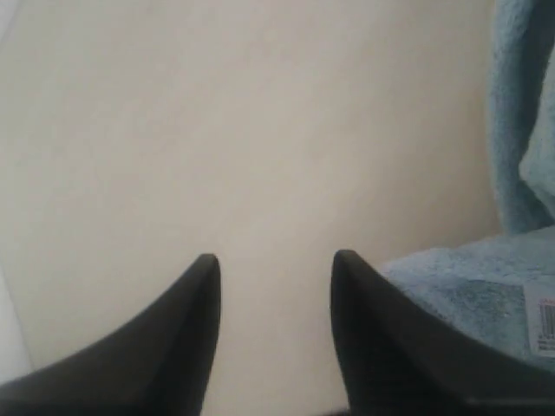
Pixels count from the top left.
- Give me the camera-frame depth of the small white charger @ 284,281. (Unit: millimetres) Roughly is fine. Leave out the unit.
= can't see any small white charger
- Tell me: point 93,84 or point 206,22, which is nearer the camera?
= point 206,22
